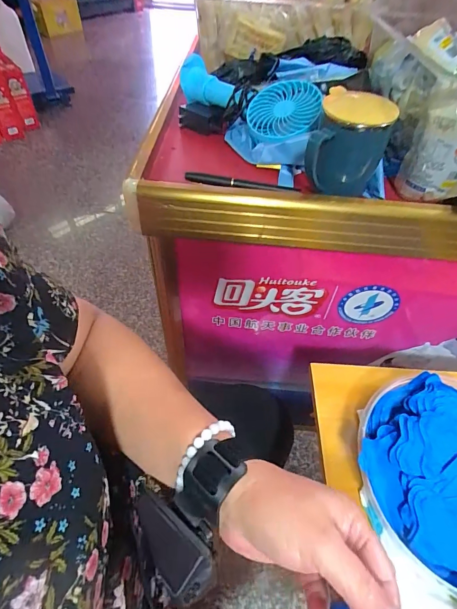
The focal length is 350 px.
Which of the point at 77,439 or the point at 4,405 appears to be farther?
the point at 77,439

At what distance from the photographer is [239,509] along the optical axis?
0.742 feet

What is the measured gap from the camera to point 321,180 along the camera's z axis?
0.418 metres

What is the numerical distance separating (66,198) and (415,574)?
1.566m

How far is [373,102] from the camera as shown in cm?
39.6

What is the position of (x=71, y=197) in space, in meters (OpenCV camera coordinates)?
(-0.639, -0.437, 1.437)

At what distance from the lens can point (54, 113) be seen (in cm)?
178.0

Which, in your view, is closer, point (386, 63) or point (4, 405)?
point (4, 405)

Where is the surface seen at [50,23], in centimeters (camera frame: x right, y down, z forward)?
(-106.7, -168.5, 210.0)

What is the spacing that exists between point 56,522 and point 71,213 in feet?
4.856

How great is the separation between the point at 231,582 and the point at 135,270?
91.0cm

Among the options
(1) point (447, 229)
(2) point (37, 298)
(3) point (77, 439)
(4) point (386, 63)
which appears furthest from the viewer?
(4) point (386, 63)

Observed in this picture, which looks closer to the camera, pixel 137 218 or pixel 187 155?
pixel 137 218

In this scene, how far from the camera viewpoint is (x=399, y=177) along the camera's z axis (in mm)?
445

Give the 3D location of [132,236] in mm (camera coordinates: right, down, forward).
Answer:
(-359, -257, 1316)

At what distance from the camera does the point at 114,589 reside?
253 mm

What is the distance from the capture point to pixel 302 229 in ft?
1.371

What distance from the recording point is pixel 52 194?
1.480m

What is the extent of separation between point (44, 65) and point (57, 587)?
2.112m

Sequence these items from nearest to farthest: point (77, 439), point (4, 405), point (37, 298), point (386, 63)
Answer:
point (4, 405)
point (77, 439)
point (37, 298)
point (386, 63)

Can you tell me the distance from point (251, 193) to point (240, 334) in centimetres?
28.9

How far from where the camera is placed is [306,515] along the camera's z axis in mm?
209

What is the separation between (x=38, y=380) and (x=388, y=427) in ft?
1.249
